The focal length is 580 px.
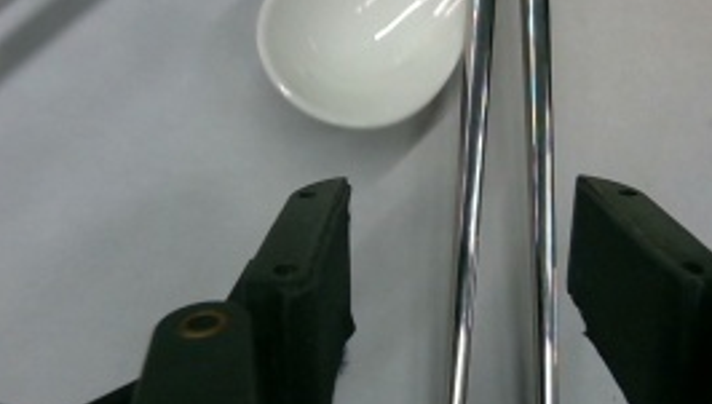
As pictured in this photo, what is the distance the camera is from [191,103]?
14.5 centimetres

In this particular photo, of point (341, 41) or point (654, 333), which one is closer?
point (654, 333)

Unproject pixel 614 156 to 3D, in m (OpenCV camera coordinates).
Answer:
(0.068, -0.012, 0.147)

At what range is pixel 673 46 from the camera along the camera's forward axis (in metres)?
0.150

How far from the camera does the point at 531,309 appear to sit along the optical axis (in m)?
0.143

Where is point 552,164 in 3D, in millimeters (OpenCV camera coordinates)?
(50, -10, 144)

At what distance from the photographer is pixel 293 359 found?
0.073 m

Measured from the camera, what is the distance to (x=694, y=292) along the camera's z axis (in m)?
0.066

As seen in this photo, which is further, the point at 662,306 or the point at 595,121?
the point at 595,121

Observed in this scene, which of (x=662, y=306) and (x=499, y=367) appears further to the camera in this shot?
(x=499, y=367)

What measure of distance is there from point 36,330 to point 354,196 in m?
0.078

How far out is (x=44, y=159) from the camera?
142 mm

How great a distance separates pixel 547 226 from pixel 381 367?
0.176ft

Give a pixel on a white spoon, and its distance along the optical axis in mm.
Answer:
(365,28), 144 mm

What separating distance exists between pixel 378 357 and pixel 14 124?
0.101 m

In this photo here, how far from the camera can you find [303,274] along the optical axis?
0.075 metres

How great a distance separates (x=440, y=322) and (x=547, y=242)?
3.3cm

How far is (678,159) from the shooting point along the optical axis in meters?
0.147
